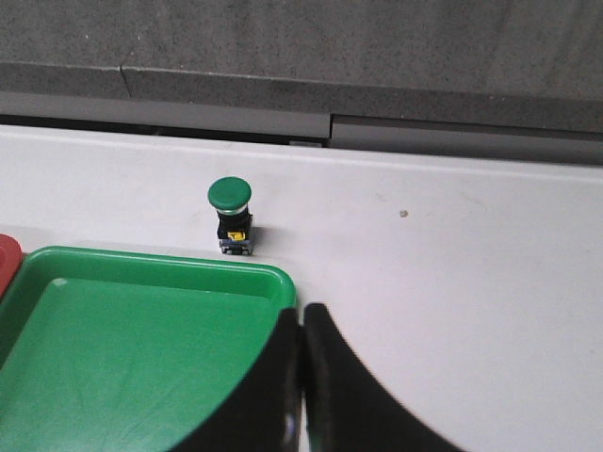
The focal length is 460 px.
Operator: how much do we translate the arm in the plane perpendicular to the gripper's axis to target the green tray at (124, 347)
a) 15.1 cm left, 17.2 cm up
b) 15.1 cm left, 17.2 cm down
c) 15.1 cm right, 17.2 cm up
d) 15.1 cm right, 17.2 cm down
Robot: b
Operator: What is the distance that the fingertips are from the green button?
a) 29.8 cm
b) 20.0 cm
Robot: a
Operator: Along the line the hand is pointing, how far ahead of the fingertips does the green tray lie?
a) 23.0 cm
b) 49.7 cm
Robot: a
